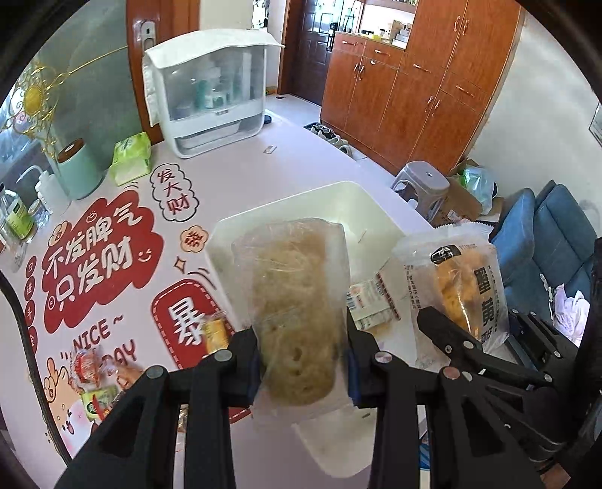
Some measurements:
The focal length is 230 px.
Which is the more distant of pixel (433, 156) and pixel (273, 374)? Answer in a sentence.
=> In this photo, of pixel (433, 156) and pixel (273, 374), the more distant one is pixel (433, 156).
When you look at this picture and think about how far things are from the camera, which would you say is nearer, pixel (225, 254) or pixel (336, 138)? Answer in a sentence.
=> When pixel (225, 254) and pixel (336, 138) are compared by distance to the camera, the closer is pixel (225, 254).
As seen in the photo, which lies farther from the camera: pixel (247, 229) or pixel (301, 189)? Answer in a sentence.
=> Comparing how far pixel (247, 229) and pixel (301, 189) are from the camera, the farther is pixel (301, 189).
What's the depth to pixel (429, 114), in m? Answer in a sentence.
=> Pixel (429, 114) has a depth from the camera of 1.212 m.
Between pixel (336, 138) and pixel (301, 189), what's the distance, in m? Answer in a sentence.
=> The vector from pixel (336, 138) to pixel (301, 189) has a length of 1.722 m.
